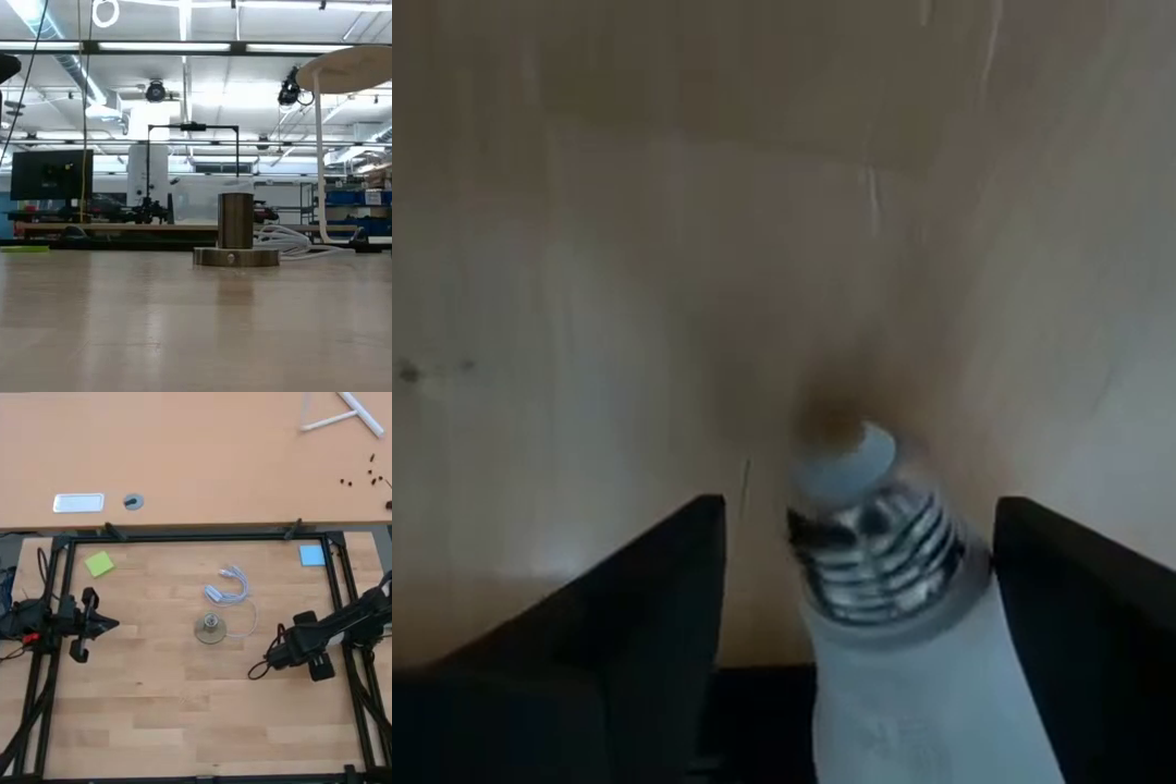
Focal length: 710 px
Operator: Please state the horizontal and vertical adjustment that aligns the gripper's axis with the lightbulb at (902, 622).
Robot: 0.6 cm to the right, 1.3 cm down
